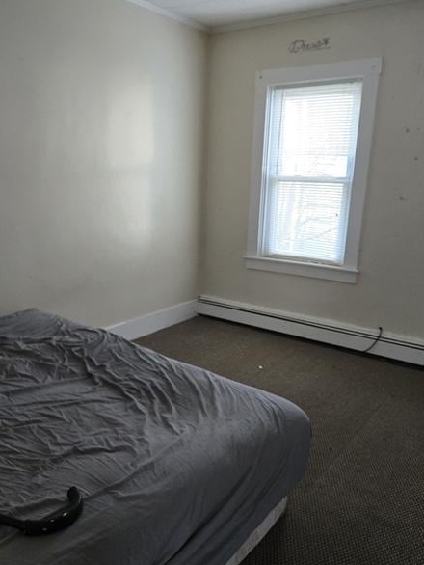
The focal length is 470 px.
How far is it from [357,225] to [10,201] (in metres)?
2.55

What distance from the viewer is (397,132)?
137 inches

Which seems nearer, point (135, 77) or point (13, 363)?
point (13, 363)

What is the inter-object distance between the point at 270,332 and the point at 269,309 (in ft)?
0.67

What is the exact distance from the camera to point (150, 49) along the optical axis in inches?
147

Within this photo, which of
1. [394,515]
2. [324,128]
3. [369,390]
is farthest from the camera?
[324,128]

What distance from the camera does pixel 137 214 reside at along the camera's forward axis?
387 centimetres

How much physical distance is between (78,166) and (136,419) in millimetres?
2209

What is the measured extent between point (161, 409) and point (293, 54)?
10.7ft

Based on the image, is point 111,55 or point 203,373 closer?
point 203,373

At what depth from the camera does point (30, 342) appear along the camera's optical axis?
8.01 ft

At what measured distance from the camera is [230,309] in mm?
4530

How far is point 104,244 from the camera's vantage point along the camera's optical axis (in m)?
3.62

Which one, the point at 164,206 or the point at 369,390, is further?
the point at 164,206

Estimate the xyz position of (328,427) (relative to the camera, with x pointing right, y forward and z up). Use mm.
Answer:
(666, 2685, -833)

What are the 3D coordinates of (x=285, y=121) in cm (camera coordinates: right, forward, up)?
(63, 403, 138)

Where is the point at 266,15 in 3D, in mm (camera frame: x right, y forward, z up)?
(445, 3858, 2178)

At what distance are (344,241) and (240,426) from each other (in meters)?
2.54

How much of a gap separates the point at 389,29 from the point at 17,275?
314cm

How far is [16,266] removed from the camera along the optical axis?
3.03 meters

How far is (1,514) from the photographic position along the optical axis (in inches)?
46.6

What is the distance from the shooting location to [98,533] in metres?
1.15

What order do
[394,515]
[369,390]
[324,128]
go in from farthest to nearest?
[324,128] → [369,390] → [394,515]
